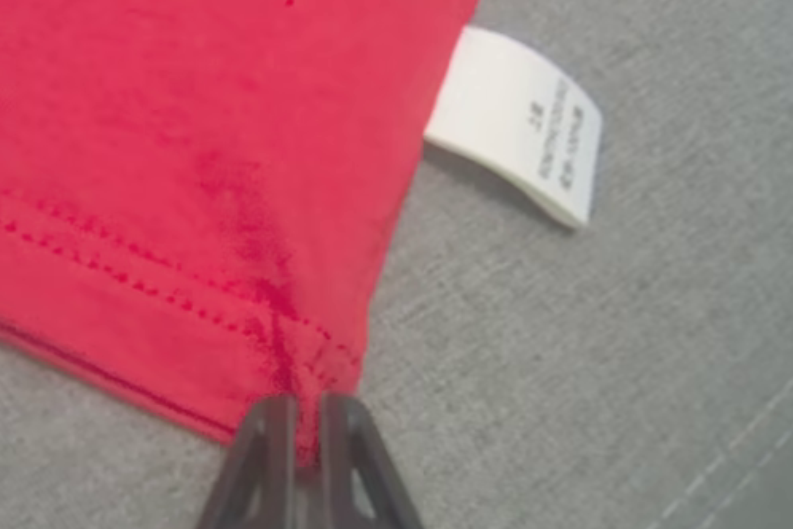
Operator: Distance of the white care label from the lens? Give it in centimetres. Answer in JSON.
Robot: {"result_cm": 12.7}
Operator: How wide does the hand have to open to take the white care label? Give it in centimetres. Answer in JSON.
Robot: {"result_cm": 2.9}
